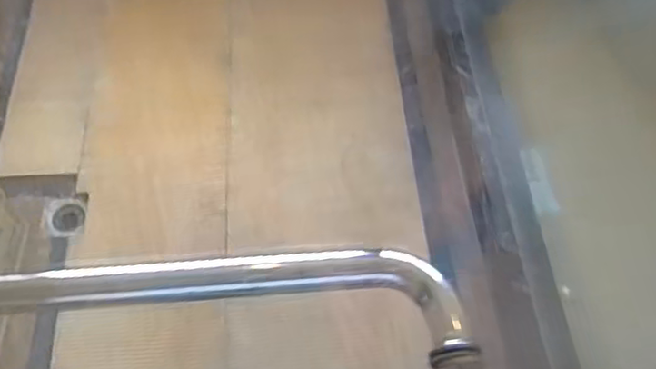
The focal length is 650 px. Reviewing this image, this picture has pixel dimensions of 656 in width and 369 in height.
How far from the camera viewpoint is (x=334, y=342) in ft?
4.112

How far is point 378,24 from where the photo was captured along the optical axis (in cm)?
176.1

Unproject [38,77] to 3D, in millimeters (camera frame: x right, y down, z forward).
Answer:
(-717, -265, 1614)

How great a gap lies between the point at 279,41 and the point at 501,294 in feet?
2.830

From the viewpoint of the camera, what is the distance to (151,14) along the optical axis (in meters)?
1.740

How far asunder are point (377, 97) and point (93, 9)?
2.606 ft

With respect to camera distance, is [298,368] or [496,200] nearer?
[298,368]

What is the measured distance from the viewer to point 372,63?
1.683 metres

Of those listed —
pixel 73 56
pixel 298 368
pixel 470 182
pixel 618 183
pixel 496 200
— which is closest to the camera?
pixel 298 368

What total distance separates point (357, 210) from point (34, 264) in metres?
0.691

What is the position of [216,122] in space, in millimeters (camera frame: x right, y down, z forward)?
(-265, -148, 1551)

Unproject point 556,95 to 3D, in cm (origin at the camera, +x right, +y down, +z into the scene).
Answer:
(77.7, -30.1, 221.5)

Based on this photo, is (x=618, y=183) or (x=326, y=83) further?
(x=618, y=183)

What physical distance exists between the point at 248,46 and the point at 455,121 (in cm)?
56.7

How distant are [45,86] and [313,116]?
66.3cm

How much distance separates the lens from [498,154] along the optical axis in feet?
4.554

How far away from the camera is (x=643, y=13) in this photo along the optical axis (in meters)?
1.688

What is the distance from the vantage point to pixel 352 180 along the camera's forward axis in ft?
4.850

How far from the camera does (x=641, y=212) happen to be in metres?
2.110

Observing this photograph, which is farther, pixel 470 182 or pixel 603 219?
pixel 603 219

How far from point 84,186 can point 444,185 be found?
813mm

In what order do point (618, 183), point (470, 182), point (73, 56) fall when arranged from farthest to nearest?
point (618, 183) → point (73, 56) → point (470, 182)

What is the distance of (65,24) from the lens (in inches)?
66.93
